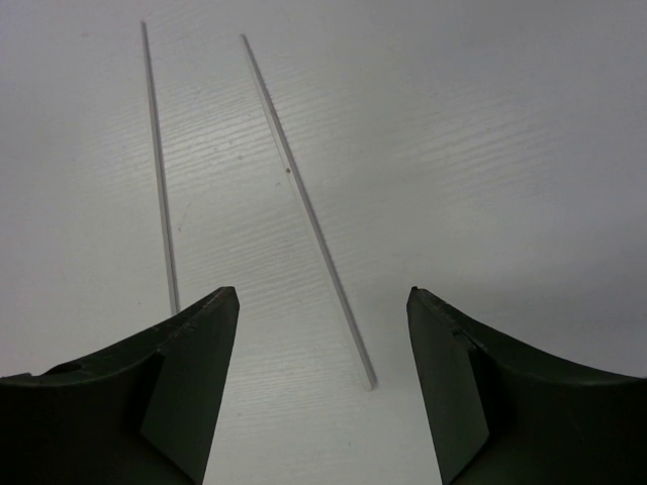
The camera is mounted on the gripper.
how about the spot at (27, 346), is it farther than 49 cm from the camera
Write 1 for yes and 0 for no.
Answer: 0
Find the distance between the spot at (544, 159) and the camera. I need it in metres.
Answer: Depth: 0.214 m.
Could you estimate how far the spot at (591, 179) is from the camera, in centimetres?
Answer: Somewhere near 21.1 cm.
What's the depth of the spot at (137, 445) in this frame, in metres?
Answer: Around 0.072 m.
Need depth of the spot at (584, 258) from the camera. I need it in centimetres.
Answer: Approximately 21.7 cm.
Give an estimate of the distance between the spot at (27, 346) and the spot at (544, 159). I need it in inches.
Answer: Around 14.8 in.
